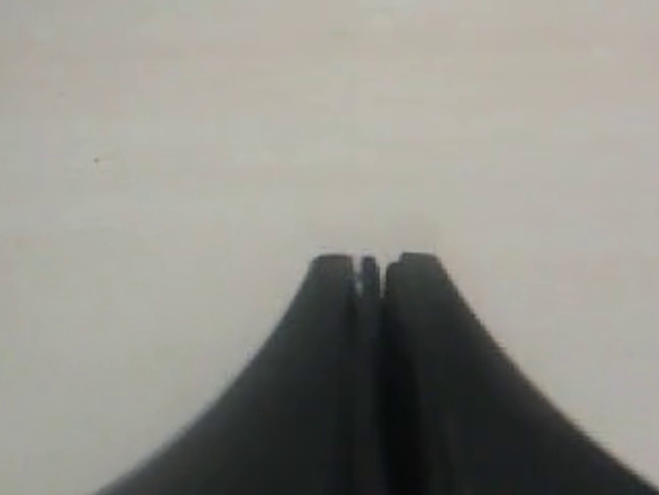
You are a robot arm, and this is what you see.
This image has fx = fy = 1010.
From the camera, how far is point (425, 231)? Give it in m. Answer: 0.439 meters.
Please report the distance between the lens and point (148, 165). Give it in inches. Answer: 19.2 inches.
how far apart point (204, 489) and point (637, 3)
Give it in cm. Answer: 59.1 centimeters.
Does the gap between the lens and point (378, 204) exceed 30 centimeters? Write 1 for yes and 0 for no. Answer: 1
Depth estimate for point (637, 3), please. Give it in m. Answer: 0.602 meters.
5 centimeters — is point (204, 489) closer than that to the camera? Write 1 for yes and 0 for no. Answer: 0
